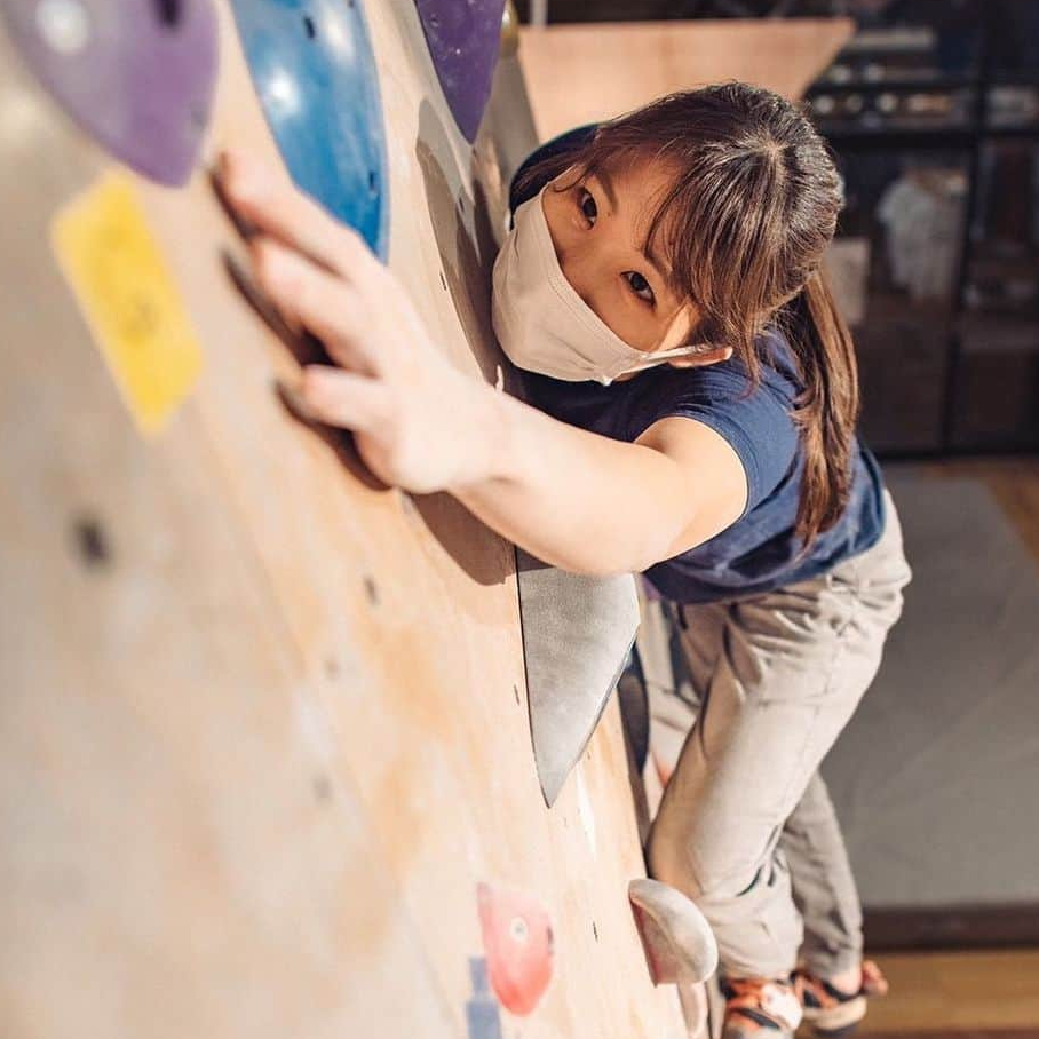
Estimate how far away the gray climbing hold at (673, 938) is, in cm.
91.8
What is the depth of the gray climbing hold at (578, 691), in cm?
74.9
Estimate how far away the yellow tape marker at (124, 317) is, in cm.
34.9
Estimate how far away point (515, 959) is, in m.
0.557
